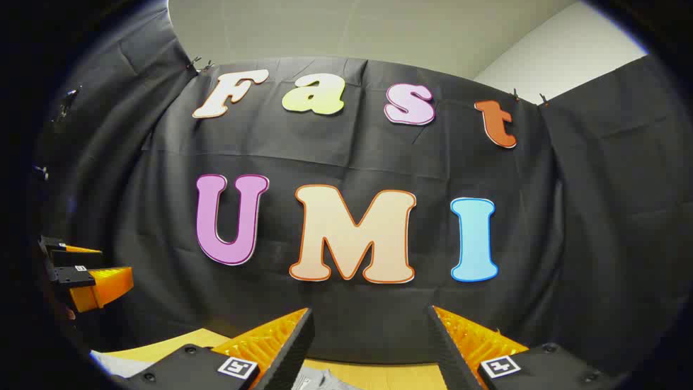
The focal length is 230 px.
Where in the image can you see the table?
(407,384)

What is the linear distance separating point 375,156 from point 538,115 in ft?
3.411

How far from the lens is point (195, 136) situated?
670 mm

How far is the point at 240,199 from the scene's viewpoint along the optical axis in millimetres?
672

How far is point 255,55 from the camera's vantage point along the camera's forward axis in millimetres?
1673

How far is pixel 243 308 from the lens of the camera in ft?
1.947

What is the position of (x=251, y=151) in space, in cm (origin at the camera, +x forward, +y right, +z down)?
(70.7, -32.2, -16.8)

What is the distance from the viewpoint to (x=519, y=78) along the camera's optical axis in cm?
119.6

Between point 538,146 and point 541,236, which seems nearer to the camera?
point 541,236

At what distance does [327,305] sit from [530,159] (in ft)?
3.463

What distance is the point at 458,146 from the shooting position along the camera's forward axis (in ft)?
2.533

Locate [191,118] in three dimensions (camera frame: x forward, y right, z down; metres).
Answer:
(0.678, -0.610, -0.346)

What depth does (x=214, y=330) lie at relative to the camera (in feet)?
1.826

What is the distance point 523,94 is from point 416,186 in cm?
143.9

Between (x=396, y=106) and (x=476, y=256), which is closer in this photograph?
(x=476, y=256)

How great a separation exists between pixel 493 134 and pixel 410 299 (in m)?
0.818

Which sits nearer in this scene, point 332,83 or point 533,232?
point 533,232

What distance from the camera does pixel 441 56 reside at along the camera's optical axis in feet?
6.096
